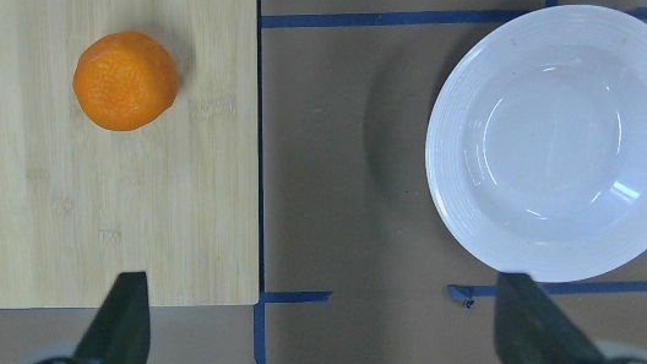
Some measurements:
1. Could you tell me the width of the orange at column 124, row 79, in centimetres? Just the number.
7.3
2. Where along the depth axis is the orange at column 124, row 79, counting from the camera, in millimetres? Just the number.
388
